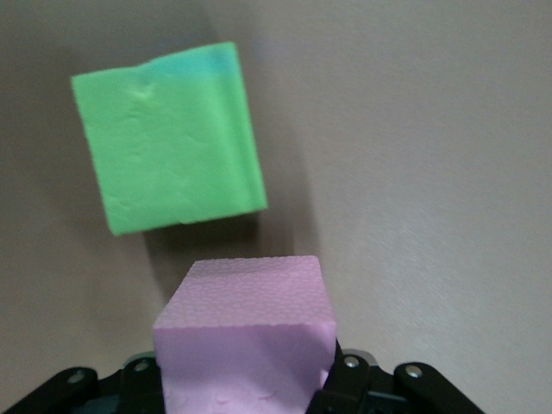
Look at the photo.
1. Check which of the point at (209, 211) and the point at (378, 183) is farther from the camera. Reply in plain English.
That would be the point at (378, 183).
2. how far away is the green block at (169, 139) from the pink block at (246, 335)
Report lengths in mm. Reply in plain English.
Roughly 71 mm in a straight line.
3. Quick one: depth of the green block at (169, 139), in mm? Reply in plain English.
Close to 117 mm.
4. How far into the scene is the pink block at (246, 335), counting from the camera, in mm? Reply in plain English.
Looks like 104 mm.
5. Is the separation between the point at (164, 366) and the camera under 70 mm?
Nope.
